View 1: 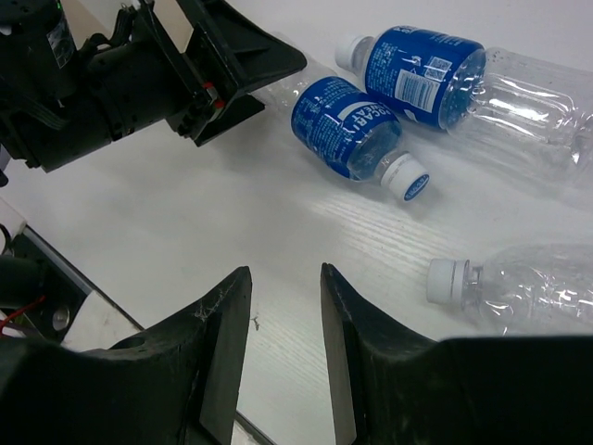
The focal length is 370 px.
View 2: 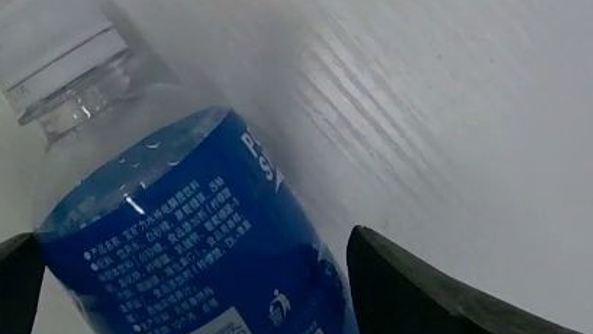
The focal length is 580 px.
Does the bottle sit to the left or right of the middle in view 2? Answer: left
